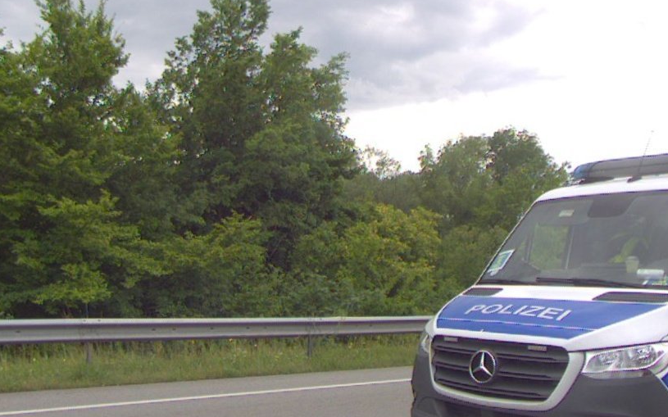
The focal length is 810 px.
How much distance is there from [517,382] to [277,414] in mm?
3553

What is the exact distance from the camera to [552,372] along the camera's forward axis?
493cm

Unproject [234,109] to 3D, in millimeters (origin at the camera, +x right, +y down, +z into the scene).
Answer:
(-2805, -2610, 22258)

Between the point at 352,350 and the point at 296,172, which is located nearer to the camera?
the point at 352,350

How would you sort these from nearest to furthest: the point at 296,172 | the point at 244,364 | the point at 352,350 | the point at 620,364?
1. the point at 620,364
2. the point at 244,364
3. the point at 352,350
4. the point at 296,172

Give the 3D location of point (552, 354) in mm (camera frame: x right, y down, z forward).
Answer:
(1306, 853, 5019)

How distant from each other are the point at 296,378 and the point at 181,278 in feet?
24.4

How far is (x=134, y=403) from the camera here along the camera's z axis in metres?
8.46

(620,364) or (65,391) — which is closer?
(620,364)

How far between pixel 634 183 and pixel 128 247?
11.5m

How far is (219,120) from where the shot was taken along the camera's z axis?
21.8 metres

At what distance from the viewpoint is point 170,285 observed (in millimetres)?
16485

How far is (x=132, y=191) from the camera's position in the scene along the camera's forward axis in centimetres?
1996

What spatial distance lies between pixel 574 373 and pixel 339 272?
14.6 meters

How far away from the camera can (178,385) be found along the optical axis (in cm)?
959

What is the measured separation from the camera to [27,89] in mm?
16336

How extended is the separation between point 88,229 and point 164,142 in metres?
4.01

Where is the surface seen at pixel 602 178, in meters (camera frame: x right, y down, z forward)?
(2.13, -0.22, 6.85)

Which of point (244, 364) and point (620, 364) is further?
point (244, 364)

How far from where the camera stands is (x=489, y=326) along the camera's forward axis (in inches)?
210

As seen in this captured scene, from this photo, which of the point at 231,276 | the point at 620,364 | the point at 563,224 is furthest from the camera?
the point at 231,276

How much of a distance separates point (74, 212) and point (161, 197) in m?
7.13

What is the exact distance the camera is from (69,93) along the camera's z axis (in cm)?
1652
